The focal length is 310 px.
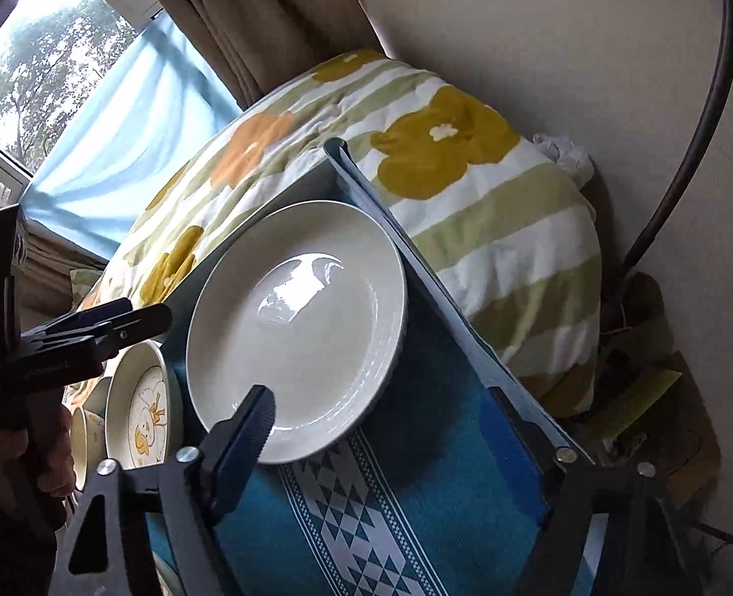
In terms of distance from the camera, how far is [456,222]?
40.2cm

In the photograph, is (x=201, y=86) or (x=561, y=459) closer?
(x=561, y=459)

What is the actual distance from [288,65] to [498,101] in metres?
0.782

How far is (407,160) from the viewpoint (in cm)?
47.6

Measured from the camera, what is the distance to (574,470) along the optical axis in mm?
58

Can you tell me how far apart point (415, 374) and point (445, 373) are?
1.7 centimetres

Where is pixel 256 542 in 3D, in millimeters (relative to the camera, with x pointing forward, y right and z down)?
(165, -82, 177)

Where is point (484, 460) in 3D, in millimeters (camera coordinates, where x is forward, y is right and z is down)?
(134, 59, 82)

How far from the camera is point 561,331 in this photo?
0.350 metres

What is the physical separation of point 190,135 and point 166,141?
110 millimetres

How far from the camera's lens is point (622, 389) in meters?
0.522

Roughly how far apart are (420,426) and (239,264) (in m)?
0.183

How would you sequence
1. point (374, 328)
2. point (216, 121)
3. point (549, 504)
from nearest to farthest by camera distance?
1. point (549, 504)
2. point (374, 328)
3. point (216, 121)

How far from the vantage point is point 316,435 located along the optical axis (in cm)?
15.7

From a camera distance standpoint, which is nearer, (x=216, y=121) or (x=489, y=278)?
(x=489, y=278)

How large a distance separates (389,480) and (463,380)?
0.069 m

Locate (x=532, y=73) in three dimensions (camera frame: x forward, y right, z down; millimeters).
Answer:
(398, 299, -415)

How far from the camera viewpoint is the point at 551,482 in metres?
0.059

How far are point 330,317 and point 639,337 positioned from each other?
63.3cm

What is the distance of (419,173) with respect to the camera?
455mm

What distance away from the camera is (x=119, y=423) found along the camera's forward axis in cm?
26.0

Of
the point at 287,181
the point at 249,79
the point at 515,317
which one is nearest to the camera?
the point at 515,317
